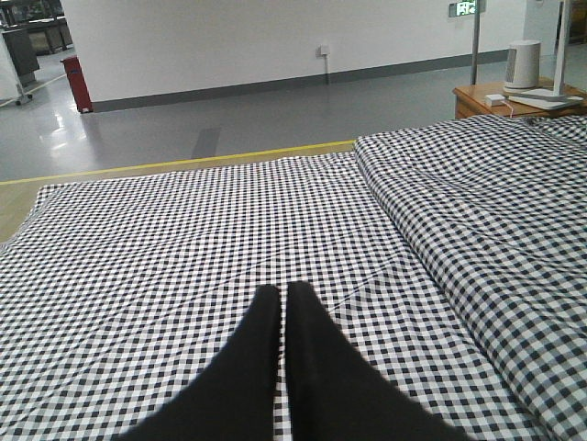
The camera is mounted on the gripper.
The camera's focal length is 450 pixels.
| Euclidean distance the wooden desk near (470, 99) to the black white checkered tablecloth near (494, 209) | 44.2 in |
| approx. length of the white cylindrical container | 7.1 in |
